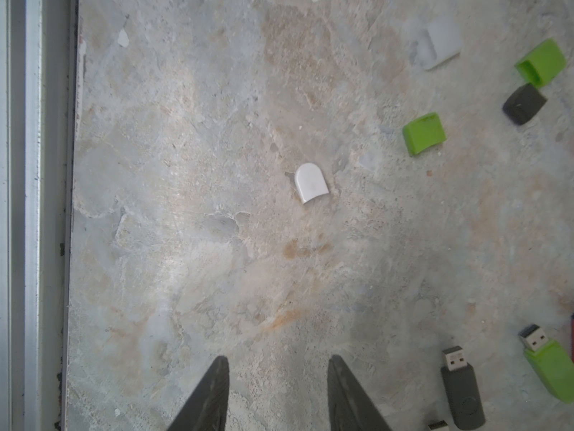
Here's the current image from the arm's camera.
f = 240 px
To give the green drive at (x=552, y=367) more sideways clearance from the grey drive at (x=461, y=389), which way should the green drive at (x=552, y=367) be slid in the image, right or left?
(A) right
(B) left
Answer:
(A)
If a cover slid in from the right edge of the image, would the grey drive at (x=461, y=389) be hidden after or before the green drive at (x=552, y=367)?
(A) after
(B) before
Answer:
(A)
